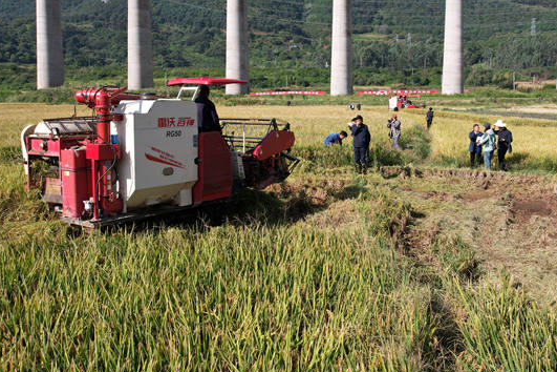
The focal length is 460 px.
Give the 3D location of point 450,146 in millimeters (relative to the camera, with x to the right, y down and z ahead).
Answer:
(6480, -1474, 16599)

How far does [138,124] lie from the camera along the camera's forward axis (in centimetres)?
641

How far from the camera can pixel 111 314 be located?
13.1ft

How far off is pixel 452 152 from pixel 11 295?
14528 millimetres

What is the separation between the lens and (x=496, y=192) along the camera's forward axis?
11.2 meters

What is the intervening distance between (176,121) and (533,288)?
538cm

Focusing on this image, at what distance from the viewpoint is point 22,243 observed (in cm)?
627

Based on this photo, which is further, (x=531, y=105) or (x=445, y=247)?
(x=531, y=105)

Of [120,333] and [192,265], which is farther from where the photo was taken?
[192,265]

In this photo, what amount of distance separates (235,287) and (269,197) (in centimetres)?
561

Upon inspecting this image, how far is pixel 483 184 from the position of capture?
12.1 meters

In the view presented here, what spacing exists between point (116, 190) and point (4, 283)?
1878 millimetres

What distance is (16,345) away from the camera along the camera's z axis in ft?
11.7

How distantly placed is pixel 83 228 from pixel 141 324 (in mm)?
3749

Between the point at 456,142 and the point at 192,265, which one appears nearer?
the point at 192,265

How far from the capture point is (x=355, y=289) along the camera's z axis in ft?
14.3

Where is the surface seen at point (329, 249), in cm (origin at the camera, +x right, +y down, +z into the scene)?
(63, 75, 555)

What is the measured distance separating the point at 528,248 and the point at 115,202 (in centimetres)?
640

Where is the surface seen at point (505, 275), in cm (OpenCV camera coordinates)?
(232, 92, 456)

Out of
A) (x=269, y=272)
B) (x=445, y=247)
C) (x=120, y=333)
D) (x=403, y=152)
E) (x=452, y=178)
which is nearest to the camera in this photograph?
(x=120, y=333)

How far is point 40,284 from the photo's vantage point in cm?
461

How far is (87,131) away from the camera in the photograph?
23.3ft

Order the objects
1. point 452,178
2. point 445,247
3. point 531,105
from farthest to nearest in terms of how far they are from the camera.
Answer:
point 531,105, point 452,178, point 445,247
